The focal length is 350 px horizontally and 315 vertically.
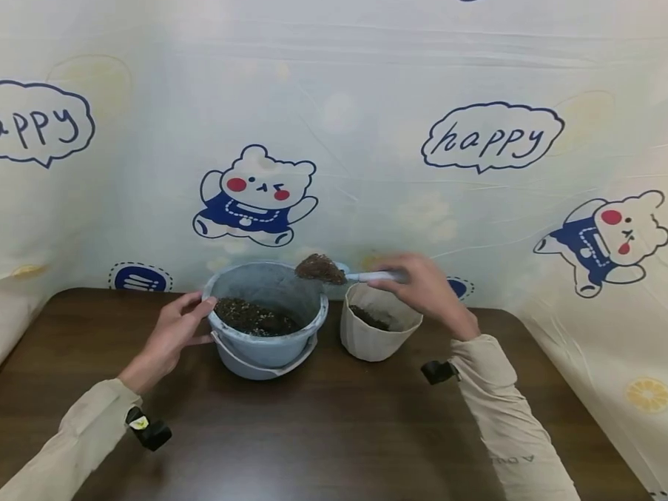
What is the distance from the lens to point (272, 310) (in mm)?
667

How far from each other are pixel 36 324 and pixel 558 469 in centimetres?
81.3

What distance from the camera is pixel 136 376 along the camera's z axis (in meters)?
0.363

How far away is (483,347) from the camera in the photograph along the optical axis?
1.397ft

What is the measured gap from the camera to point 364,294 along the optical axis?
708mm

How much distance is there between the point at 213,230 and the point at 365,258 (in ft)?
0.958

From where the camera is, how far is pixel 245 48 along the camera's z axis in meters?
0.400

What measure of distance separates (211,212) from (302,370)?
0.343m

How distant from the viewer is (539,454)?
1.247ft

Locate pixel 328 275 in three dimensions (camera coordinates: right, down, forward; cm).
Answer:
(-0.9, 4.2, 51.6)

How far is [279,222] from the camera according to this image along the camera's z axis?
594 mm

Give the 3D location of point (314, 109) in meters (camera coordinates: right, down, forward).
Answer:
(-0.027, -0.207, 0.463)

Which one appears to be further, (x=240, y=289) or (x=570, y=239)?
(x=570, y=239)

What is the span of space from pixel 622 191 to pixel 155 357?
0.775 m

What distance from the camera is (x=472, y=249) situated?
70.7 centimetres

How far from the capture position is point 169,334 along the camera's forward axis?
405mm

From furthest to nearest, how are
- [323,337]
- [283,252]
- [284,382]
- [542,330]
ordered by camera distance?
[542,330]
[323,337]
[283,252]
[284,382]

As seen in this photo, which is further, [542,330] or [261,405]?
[542,330]

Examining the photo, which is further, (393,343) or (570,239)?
(570,239)

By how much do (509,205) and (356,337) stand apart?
1.185 ft

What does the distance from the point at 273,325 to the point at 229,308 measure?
0.362 ft

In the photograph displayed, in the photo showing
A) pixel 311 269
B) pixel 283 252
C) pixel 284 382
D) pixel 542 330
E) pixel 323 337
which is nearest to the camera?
pixel 311 269

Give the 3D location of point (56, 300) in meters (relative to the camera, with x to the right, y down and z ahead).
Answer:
(-0.572, 0.115, 0.654)
